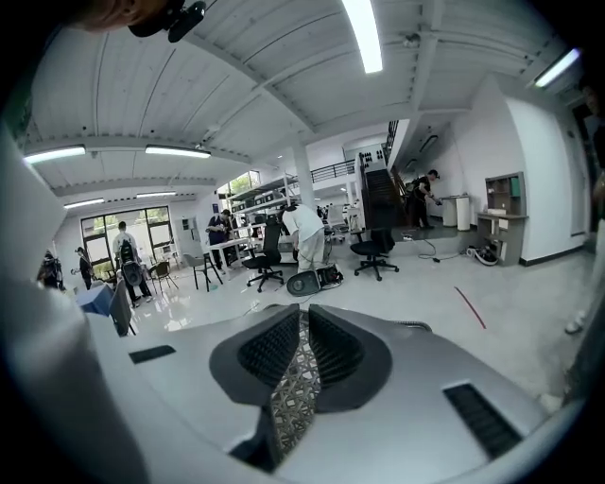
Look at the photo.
Query: Which is the closer of the two, point (x=402, y=305) or point (x=257, y=198)?
Result: Point (x=402, y=305).
Query: How much farther from the viewer is point (x=237, y=132) than point (x=392, y=293)? Roughly is fine.
Result: 0.9 m.
Query: Is point (x=346, y=122) set back farther from the camera than point (x=252, y=144)?
Result: No.
Query: Compute the depth of point (x=345, y=263) in camera coordinates. Roughly is fine.
Result: 2.7 m.
Query: Please give distance of point (x=345, y=263) from point (x=257, y=198). Roughly is fine.
Result: 2.4 m.
Query: Let me check the distance from point (x=392, y=293) to point (x=346, y=122). Roughly is fine.
Result: 3.1 m.
